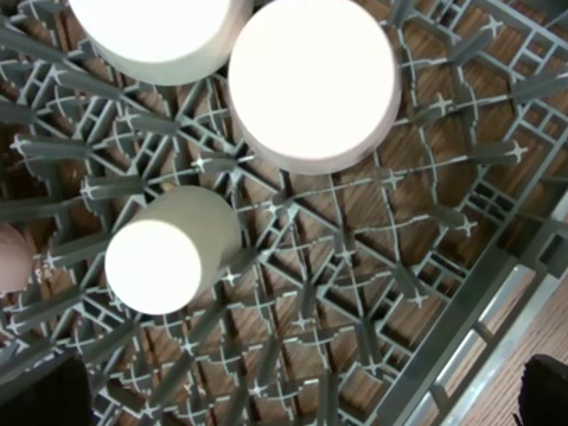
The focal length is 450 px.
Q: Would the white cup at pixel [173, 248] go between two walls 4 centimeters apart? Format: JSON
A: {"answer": false}
